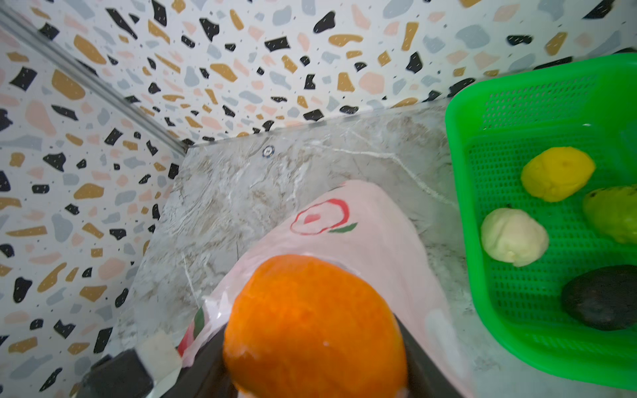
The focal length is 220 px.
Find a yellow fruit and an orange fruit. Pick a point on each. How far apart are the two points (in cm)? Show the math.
Yellow fruit: at (558, 171), depth ≈ 30.3 cm
Orange fruit: at (315, 339), depth ≈ 6.3 cm
Offset across the image ≈ 34.0 cm
Depth offset = 30.3 - 6.3 = 24.0 cm
Total distance = √(offset across the image² + depth offset²) = √(34.0² + 24.0²) = 41.6 cm
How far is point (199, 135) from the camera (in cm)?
76.3
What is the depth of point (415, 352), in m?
0.07
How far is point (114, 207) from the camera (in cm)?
64.9
